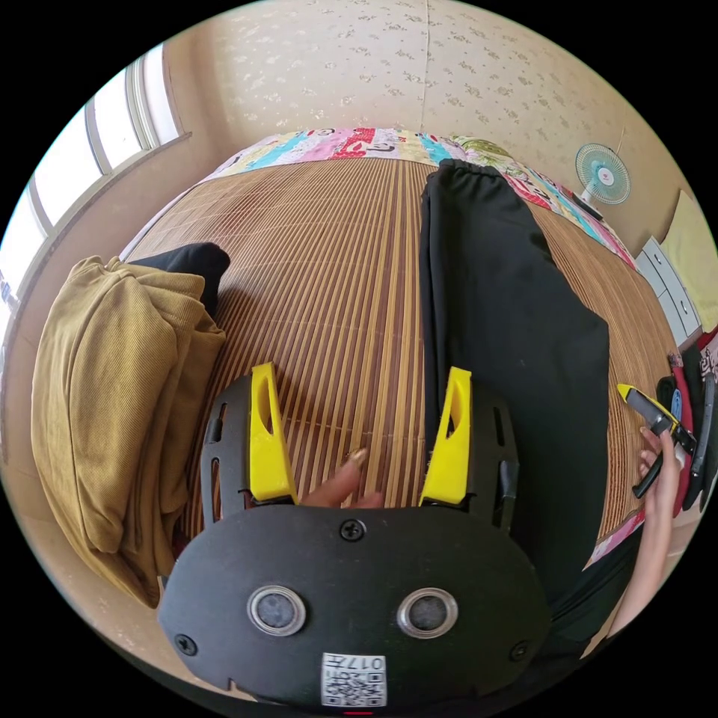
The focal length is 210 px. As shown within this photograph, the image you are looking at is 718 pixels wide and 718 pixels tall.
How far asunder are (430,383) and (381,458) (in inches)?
3.19

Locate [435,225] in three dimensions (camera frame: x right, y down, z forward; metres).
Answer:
(0.113, -0.212, 0.267)

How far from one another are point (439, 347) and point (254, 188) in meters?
0.628

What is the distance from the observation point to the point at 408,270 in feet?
0.845

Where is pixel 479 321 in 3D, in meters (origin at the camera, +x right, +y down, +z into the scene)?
(0.136, -0.050, 0.218)

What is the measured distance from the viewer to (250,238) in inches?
11.71

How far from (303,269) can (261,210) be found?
0.249 m

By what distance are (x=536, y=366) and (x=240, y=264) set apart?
0.420 meters

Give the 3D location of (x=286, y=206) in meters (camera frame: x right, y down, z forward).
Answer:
(-0.153, -0.323, 0.341)

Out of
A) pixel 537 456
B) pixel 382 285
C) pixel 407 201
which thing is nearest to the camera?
pixel 537 456

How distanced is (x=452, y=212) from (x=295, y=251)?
27.5 cm

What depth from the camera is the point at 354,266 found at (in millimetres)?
257

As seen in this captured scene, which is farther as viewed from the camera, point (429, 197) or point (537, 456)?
point (429, 197)

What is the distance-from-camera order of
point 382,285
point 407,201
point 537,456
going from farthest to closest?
1. point 407,201
2. point 382,285
3. point 537,456

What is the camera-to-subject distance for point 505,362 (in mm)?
197

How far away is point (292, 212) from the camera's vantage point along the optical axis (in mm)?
329

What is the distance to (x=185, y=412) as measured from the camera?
0.505ft

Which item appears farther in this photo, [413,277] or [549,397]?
[413,277]

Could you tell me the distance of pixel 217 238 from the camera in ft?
1.007

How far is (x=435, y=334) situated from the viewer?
0.211 metres

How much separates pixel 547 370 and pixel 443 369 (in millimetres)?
135

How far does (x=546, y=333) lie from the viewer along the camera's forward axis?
202mm

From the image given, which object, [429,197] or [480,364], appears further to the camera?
[429,197]
